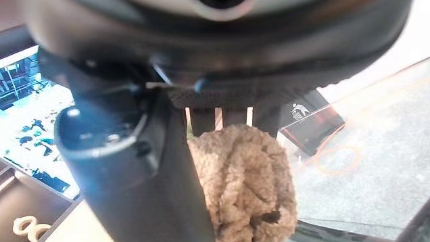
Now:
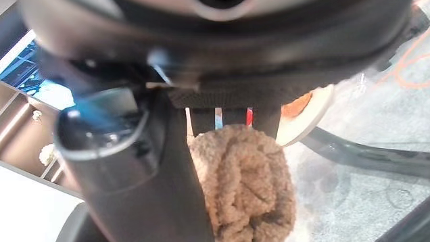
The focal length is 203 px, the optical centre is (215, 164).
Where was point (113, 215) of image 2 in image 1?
on the gripper
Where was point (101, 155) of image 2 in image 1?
moved
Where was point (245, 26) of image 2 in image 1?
on the gripper
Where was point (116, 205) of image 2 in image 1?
on the gripper
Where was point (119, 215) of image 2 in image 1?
on the gripper
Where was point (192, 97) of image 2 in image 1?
on the gripper
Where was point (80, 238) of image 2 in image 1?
out of view
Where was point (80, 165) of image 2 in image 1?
on the gripper
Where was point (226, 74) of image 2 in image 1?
on the gripper
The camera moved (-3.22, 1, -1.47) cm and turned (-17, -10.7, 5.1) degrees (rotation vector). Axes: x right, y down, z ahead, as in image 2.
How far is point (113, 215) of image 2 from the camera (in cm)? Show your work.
Match in image 1: it moves with the camera, so can't triangulate
Estimated depth: about 6.2 cm
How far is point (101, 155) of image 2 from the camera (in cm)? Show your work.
Match in image 1: it moved, so can't triangulate
Estimated depth: about 5.1 cm
